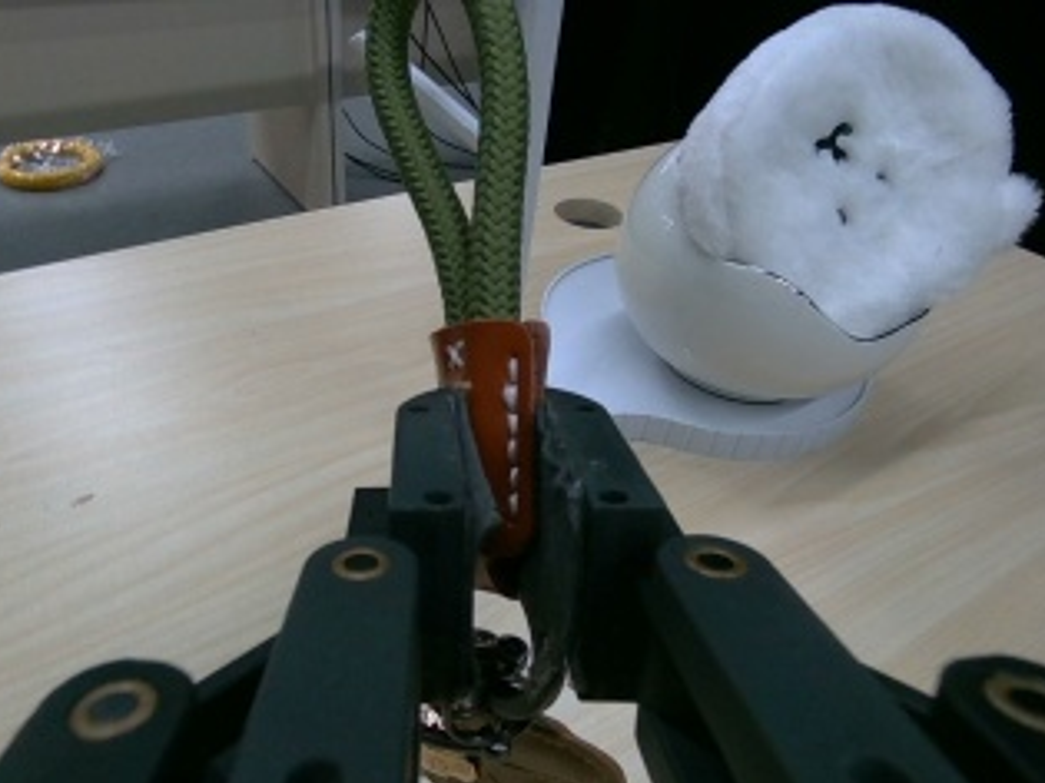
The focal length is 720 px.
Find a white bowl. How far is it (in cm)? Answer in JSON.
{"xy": [728, 320], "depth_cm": 28.4}
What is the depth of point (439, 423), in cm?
9.3
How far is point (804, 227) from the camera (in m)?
0.28
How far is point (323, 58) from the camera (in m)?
1.60
